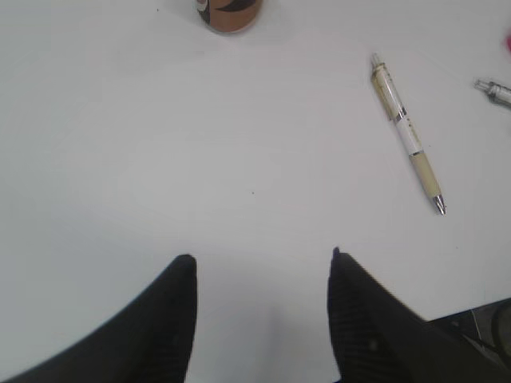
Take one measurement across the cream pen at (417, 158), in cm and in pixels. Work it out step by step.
Physical span ≈ 14.5 cm
Opposite edges: (372, 60), (443, 215)
Apparent span = √((443 − 372)² + (215 − 60)²) = 170 px
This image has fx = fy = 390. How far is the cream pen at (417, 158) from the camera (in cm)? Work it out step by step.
Depth = focal length × physical span ÷ apparent span = 390 × 14.5 ÷ 170 = 33.3 cm
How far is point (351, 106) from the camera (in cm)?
34.1
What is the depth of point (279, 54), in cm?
34.4
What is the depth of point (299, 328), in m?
0.307
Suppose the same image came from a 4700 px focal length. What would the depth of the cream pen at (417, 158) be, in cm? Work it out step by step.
Depth = focal length × physical span ÷ apparent span = 4700 × 14.5 ÷ 170 = 400.9 cm
